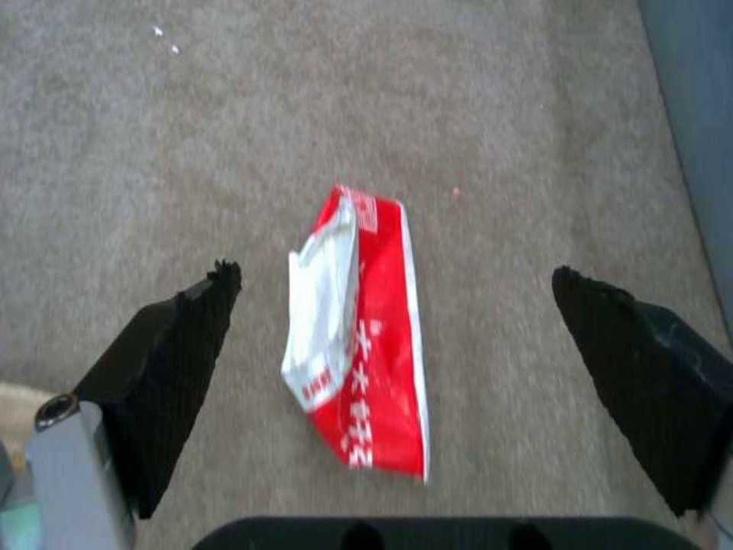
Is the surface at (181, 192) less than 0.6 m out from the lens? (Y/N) Y
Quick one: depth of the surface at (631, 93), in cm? I'd say 41 cm.
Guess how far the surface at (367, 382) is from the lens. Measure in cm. The surface at (367, 382) sits about 25 cm away.
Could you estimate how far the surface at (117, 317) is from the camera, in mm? 266 mm.
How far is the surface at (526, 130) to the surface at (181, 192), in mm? Somewhere around 328 mm.
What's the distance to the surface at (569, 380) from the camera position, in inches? Roughly 11 in from the viewpoint.
